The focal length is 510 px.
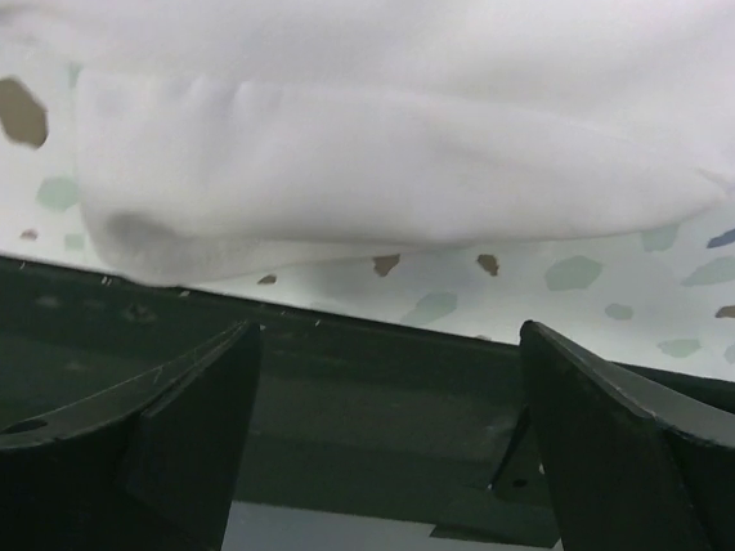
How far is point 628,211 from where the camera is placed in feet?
0.518

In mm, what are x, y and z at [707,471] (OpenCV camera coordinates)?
(41, 24, 58)

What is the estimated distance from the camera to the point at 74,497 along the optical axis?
6.4 cm

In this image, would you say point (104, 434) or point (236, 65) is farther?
point (236, 65)

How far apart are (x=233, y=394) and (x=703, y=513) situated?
97mm

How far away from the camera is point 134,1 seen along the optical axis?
0.422 ft

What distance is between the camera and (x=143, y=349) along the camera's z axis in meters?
0.189

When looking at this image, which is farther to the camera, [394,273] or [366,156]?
[394,273]

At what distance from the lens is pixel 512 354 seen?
19.1 cm

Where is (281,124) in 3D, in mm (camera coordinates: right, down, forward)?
(-24, -43, 145)

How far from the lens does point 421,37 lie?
0.131m

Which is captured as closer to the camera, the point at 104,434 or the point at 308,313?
the point at 104,434

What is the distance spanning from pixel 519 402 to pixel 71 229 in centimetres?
17.3

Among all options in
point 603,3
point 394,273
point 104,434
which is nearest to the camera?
point 104,434

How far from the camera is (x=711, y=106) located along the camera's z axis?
0.139 m

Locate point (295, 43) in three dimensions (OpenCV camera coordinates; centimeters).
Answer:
(-1.9, -6.1, 13.3)

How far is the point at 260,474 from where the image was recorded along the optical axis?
0.226 m

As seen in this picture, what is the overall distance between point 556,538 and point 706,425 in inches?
8.61

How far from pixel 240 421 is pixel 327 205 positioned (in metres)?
0.069

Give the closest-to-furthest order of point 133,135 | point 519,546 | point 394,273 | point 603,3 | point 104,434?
point 104,434 < point 603,3 < point 133,135 < point 394,273 < point 519,546

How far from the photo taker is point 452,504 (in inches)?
9.31

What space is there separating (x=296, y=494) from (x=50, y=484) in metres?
0.190

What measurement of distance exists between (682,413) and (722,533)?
2.2 cm
